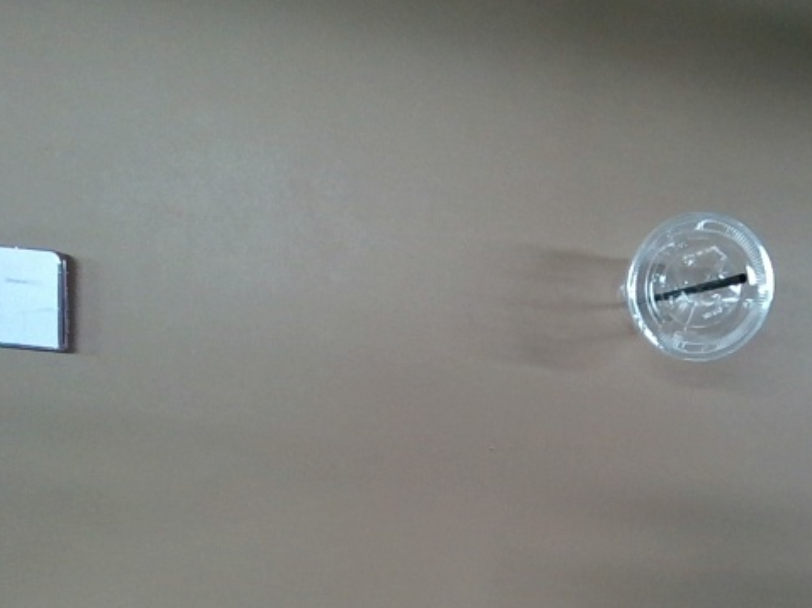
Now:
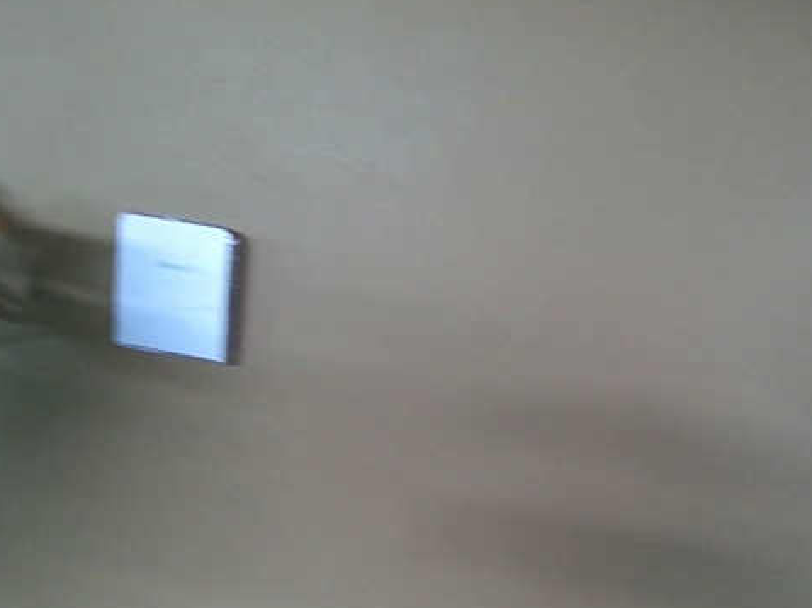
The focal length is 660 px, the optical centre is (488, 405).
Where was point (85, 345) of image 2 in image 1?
out of view
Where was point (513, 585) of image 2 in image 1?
[295, 504]
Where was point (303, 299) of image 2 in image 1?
[119, 300]
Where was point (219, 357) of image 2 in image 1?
[59, 346]
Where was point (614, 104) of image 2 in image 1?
[323, 148]
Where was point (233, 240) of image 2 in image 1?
[63, 260]
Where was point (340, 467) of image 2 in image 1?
[157, 424]
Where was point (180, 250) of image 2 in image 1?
[23, 269]
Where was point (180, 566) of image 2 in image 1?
[40, 513]
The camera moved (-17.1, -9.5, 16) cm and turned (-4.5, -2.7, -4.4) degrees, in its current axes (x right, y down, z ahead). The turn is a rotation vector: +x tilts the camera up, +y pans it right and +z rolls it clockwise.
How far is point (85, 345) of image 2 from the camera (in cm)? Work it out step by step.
Match in image 1: out of view, so can't triangulate
Depth by eye ~ 44.1 cm
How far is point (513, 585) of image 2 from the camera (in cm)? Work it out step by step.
Match in image 1: (295, 504)
Lens distortion: small
Without the rotation = (295, 504) rotated by (4.5, 2.7, 4.4) degrees = (325, 437)
Disparity in x = 325 - 513 = -188 px
Pixels from centre = 325 - 488 = -163 px
Depth = (focal length * move right - pixels from centre * move ahead) / disparity = (660 * (-17.1) - (-163) * 16) / (-188) = (-11286 - (-2608)) / (-188) = -8678 / (-188) = 46.2 cm
